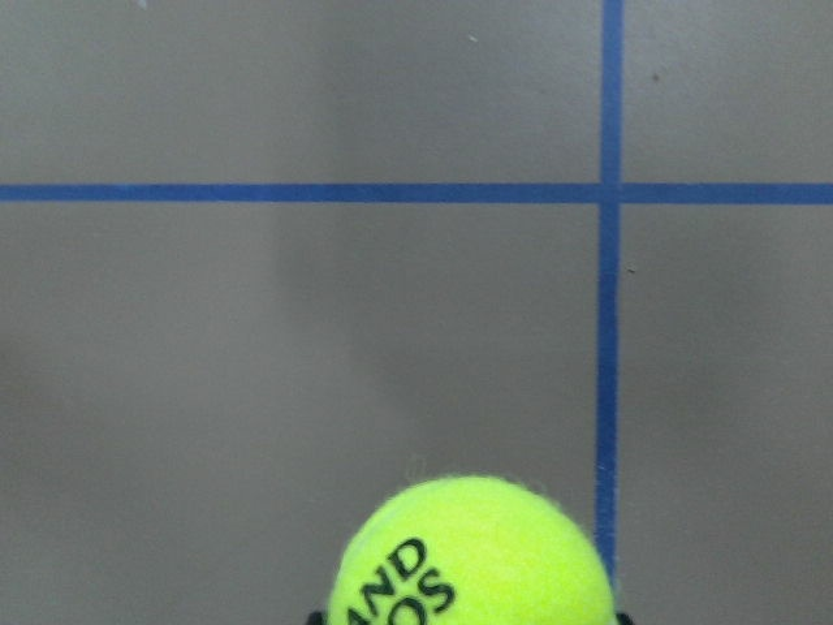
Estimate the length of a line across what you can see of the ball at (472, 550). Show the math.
Real span ~ 4.9 cm
Opposite edges: (345, 550), (595, 550)
Span in the image = 595 - 345 = 250 px
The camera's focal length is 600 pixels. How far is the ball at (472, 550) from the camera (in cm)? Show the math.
Depth = focal length * real span / span in the image = 600 * 4.9 / 250 = 11.8 cm
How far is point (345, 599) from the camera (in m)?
0.112
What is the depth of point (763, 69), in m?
0.275
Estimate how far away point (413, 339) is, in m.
0.292
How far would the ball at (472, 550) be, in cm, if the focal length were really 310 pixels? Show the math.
Depth = focal length * real span / span in the image = 310 * 4.9 / 250 = 6.1 cm
